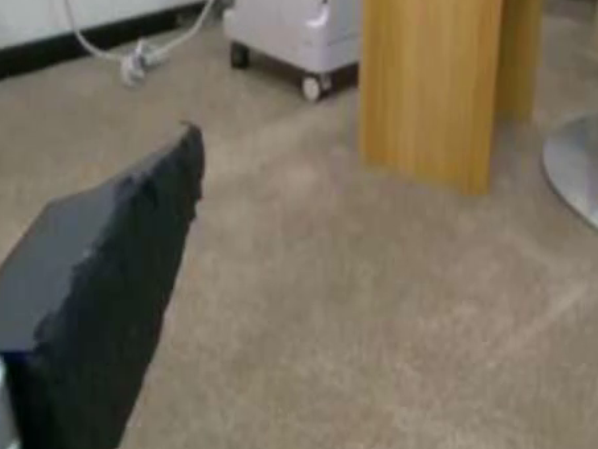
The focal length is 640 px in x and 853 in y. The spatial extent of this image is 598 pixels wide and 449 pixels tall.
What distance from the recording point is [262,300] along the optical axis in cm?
82.9

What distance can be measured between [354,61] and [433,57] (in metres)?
0.40

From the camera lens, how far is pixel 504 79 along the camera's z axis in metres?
1.24

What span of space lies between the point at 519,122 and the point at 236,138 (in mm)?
563

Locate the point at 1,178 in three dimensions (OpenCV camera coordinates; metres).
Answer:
(-0.469, -0.058, 1.103)

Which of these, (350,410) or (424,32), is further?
(424,32)

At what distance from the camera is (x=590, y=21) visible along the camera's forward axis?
6.073 feet

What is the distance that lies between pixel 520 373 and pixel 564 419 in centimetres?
6.9

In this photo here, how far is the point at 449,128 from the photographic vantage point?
1.01 m

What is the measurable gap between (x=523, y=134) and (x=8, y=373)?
122.7cm

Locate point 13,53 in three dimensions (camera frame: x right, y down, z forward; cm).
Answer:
(-61.7, -28.5, 148.9)

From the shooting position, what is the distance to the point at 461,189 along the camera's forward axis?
1.03 metres

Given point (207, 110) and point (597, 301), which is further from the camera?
point (207, 110)

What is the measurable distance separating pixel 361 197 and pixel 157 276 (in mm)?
919

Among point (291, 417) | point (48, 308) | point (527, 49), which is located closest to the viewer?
point (48, 308)

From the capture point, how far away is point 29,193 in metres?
1.07

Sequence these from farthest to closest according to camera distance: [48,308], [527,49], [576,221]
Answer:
[527,49]
[576,221]
[48,308]

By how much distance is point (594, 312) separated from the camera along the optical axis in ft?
2.57

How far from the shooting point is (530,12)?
1.19 m

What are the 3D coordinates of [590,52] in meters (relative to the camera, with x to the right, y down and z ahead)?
(0.777, -0.344, 1.600)

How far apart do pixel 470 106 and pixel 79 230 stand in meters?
0.95

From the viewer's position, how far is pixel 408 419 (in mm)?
667
